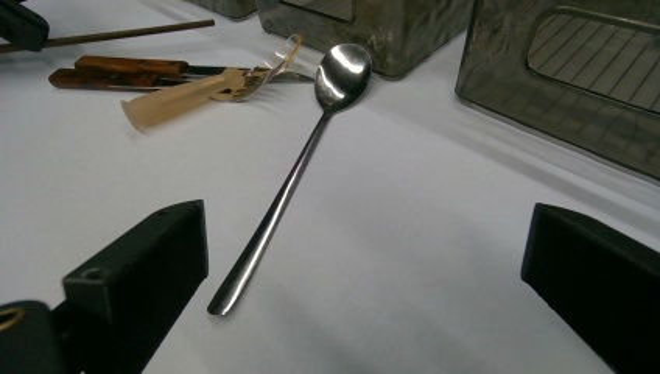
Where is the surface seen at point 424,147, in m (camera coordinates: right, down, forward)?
(0.052, -0.022, 0.185)

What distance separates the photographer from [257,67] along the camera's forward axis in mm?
244

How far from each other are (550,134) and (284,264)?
0.15 m

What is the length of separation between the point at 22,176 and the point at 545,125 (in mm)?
308

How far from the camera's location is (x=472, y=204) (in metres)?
0.16

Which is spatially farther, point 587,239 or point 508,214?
point 508,214

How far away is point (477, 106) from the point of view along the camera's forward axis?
201 millimetres

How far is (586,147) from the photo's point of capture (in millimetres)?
168

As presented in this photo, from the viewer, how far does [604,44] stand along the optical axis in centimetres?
22.5

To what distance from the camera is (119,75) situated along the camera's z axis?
0.26 metres

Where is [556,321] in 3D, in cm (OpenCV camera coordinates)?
(8.2, 4.9, 12.2)

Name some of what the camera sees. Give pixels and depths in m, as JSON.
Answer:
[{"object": "pale handled utensil", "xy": [178, 97], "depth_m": 0.222}, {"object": "metal spoon", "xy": [312, 148], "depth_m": 0.194}]

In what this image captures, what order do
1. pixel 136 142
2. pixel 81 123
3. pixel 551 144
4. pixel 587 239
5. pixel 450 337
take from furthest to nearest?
pixel 81 123, pixel 136 142, pixel 551 144, pixel 450 337, pixel 587 239

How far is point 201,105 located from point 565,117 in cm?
21.9

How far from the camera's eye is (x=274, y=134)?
0.679 feet

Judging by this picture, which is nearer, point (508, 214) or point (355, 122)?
point (508, 214)

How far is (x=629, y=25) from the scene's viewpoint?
0.423 feet

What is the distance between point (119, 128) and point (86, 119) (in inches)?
1.38
